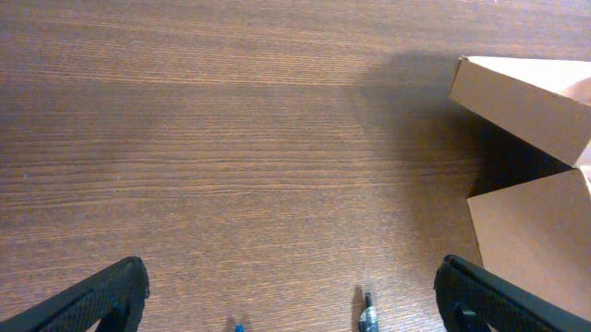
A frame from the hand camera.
Which is closer to your fingertips, the box at (528, 93) or the marker at (370, 318)?

Looks like the marker.

